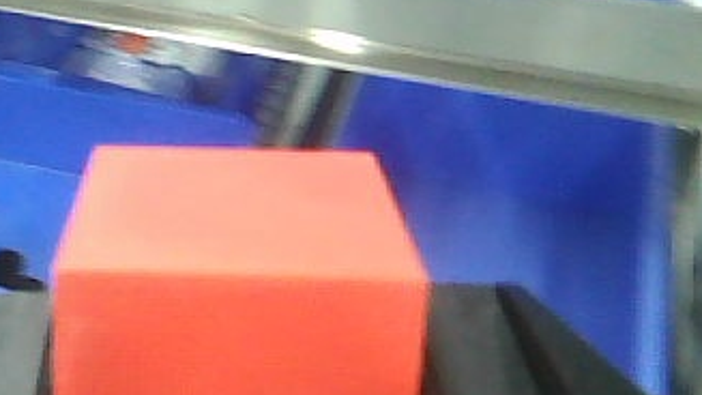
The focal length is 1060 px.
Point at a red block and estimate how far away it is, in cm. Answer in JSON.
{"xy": [237, 366], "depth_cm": 9.9}
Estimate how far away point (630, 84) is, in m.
0.759
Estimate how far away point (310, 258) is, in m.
0.099
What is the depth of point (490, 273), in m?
1.415
